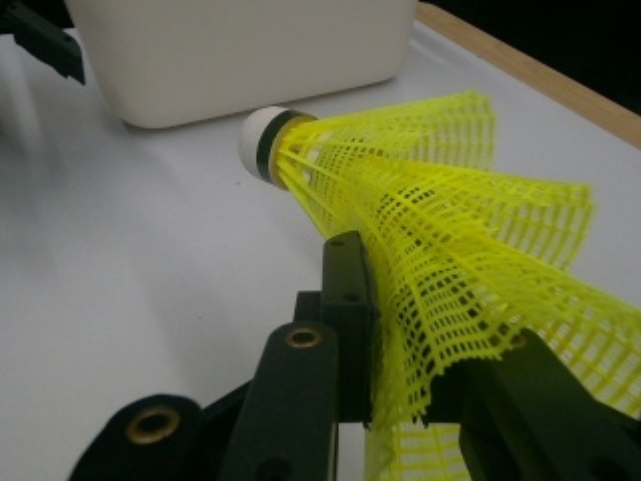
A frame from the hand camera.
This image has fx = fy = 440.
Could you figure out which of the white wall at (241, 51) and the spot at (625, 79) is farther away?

The farther one is the spot at (625, 79).

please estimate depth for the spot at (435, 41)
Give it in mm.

Around 446 millimetres.

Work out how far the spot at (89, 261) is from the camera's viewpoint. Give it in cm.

Looks like 23.4 centimetres.

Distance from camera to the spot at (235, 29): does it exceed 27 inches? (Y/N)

N.

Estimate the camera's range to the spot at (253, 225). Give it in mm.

That's 256 millimetres.

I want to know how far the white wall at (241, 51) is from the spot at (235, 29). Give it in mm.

Best guess: 15 millimetres.

